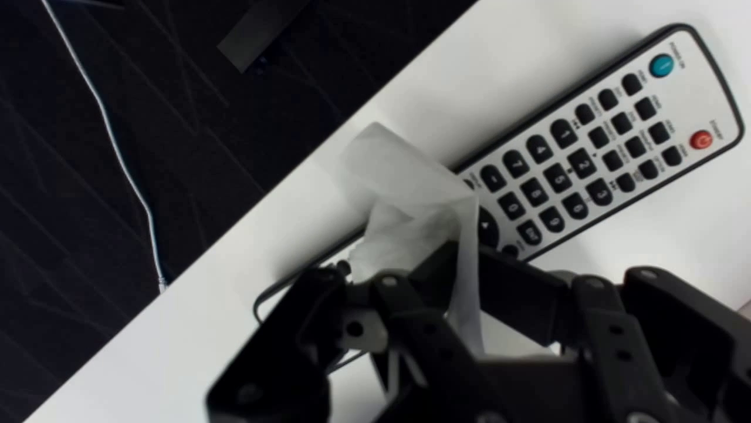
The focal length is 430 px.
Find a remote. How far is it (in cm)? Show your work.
Location: (593, 147)
Opposite edges: (569, 99), (629, 204)
Size in pixels = sqrt((629 - 569)^2 + (204 - 99)^2) = 121 px
Physical size: about 4.8 cm
Depth = focal length * physical size / size in pixels = 430 * 4.8 / 121 = 17.1 cm
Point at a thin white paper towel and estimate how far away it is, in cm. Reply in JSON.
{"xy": [405, 176], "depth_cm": 16.8}
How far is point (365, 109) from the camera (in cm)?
18.1
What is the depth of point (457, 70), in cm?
17.0
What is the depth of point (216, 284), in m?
0.217
